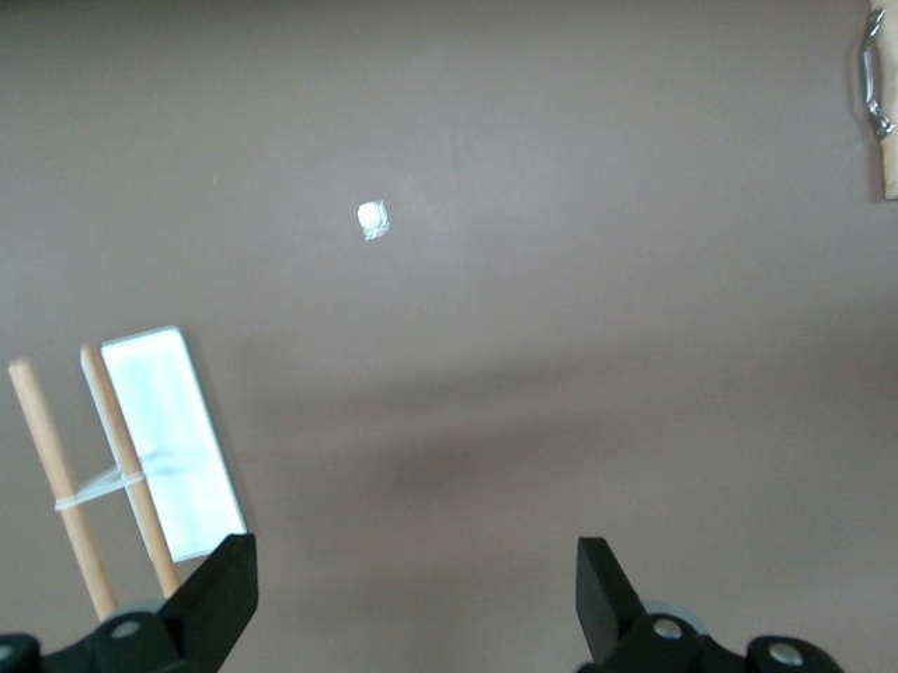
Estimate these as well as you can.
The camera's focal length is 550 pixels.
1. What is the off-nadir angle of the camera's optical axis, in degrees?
6
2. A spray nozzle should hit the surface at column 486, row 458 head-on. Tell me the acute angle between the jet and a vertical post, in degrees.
0
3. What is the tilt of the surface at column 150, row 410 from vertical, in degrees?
89
